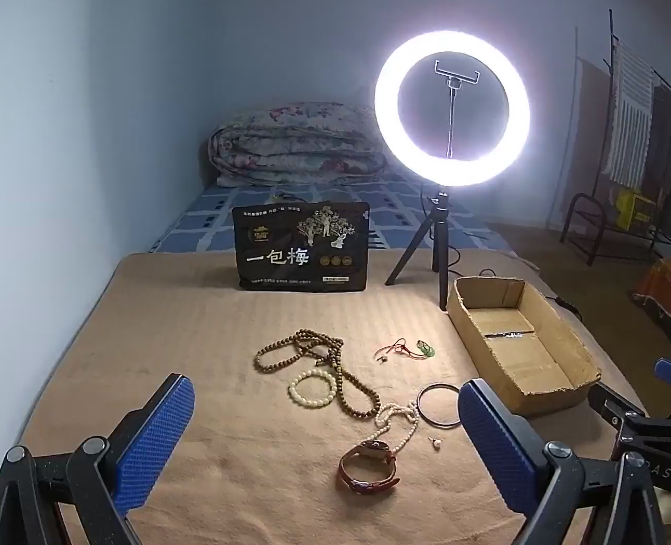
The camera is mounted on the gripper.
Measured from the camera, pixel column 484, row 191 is 187 centimeters away.
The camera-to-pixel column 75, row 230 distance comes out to 43 centimeters.
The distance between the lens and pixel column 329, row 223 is 55 centimeters.
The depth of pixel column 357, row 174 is 125 centimeters.
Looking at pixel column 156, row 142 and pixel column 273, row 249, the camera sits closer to pixel column 273, row 249.
